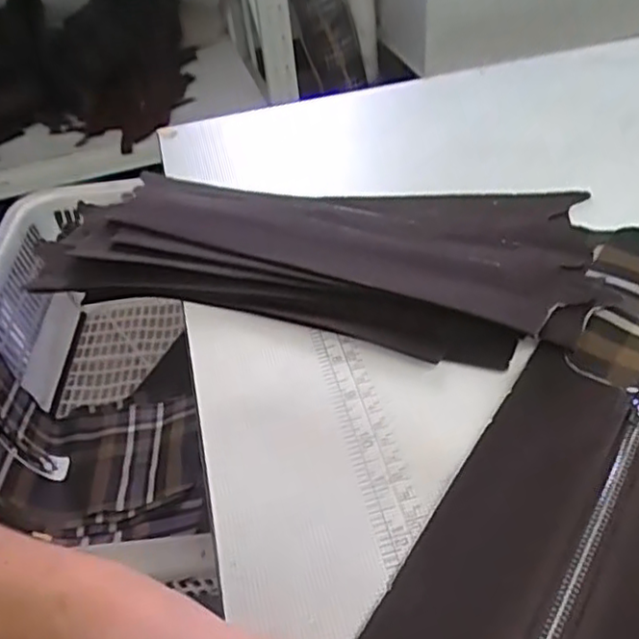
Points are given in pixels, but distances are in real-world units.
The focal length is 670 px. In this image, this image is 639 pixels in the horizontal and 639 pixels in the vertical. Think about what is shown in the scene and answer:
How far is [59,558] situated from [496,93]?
571 millimetres

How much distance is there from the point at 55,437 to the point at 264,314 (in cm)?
34.9

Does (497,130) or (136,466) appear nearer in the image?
(136,466)

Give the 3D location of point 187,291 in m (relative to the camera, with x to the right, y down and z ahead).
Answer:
(-0.076, -0.016, 0.383)

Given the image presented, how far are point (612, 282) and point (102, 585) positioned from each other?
0.977 feet

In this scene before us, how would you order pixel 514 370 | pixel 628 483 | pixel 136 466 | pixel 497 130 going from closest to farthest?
pixel 628 483 < pixel 514 370 < pixel 136 466 < pixel 497 130

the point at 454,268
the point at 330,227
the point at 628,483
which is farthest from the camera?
the point at 330,227

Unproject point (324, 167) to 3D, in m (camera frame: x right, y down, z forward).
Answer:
(0.006, -0.160, 0.704)

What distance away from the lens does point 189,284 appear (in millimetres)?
383

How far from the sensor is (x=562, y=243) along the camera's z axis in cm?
40.7

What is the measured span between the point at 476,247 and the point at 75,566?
27.2 cm

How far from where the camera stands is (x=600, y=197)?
0.447 metres

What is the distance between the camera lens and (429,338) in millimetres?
344

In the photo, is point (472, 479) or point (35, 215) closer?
point (472, 479)

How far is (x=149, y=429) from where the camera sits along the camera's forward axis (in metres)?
0.630

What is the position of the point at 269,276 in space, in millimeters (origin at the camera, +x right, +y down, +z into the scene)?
(-28, -24, 380)

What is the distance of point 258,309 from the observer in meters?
0.374

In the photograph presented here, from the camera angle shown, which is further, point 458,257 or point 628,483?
point 458,257

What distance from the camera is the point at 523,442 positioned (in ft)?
1.001

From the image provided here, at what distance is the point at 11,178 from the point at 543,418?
1532 mm

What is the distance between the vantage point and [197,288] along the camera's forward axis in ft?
1.253

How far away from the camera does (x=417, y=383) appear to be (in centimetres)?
33.5
